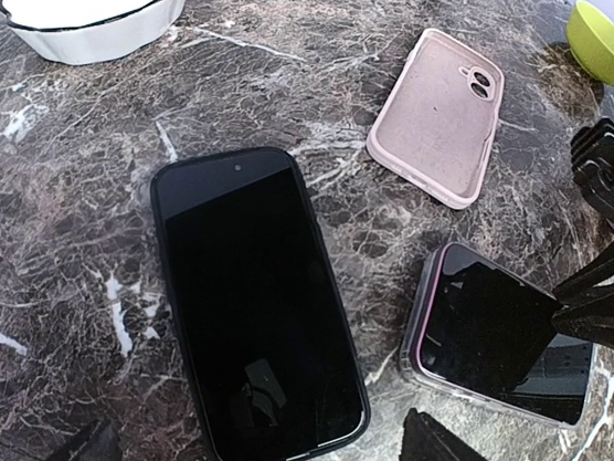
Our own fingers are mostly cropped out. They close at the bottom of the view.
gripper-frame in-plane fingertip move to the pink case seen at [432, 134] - right by 11.1 centimetres, up by 6.1 centimetres
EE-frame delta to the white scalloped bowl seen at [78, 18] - left by 10.6 centimetres, up by 13.3 centimetres, forward by 15.7 centimetres
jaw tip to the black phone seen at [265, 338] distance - 7.1 centimetres
